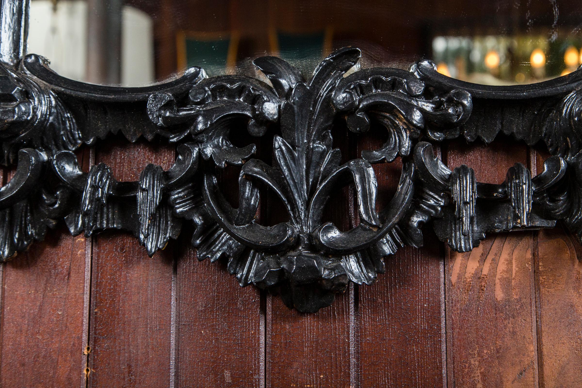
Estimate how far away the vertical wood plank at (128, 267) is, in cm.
50.0
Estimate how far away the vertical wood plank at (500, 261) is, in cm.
47.9
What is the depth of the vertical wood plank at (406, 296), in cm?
48.0
